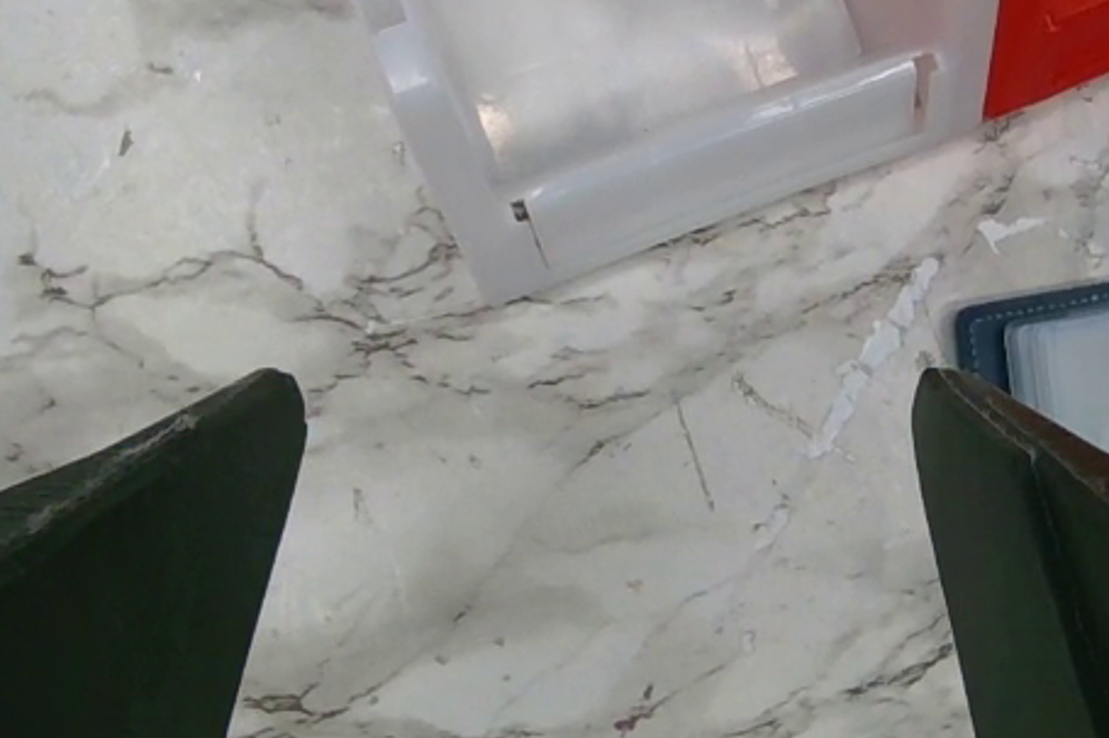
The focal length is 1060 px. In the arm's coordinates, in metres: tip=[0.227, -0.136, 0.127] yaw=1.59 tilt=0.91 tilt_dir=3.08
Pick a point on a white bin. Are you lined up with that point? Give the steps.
White bin: pixel (686, 18)
Going straight down, the gripper lands at: (581, 350)
Gap right in the picture ≈ 0.026 m
Gap up in the picture ≈ 0.084 m
Picture right, in the arm's axes = (cos(yaw), sin(yaw)) = (cos(1.59), sin(1.59)) = (-0.019, 1.000)
Picture up, in the arm's axes = (-sin(yaw), cos(yaw)) = (-1.000, -0.019)
Move = gap right · picture right + gap up · picture up = 0.026 · (-0.019, 1.000) + 0.084 · (-1.000, -0.019) = (-0.084, 0.024) m
Target = tip + move = (0.227, -0.136) + (-0.084, 0.024) = (0.143, -0.112) m
Length of the move = √((-0.084)² + 0.024²) = 0.087 m
Lined up (within 0.02 m)? 0.087 ≥ 0.02, so no
